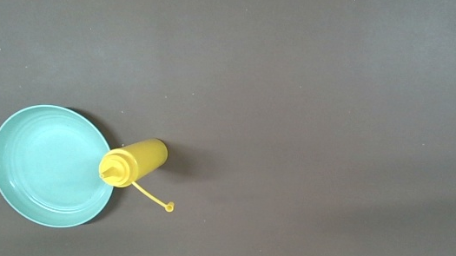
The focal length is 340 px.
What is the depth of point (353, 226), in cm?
55.8
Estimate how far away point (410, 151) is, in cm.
53.1
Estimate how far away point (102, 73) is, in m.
0.52
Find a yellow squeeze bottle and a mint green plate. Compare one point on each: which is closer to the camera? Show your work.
Yellow squeeze bottle: at (134, 162), depth ≈ 40.9 cm
Mint green plate: at (50, 167), depth ≈ 54.8 cm
Depths: 40.9 < 54.8
Closer: yellow squeeze bottle
